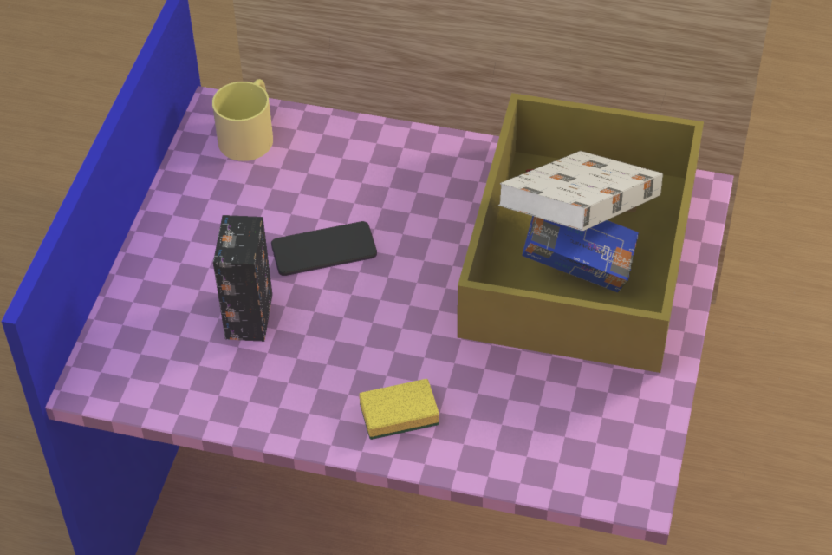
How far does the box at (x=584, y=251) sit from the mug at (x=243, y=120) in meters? 0.59 metres
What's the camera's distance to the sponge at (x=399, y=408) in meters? 2.42 metres
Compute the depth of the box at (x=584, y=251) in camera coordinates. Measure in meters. 2.52 metres
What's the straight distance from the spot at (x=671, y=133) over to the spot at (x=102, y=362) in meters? 0.93 metres
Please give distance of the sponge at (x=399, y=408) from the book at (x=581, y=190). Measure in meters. 0.41 metres
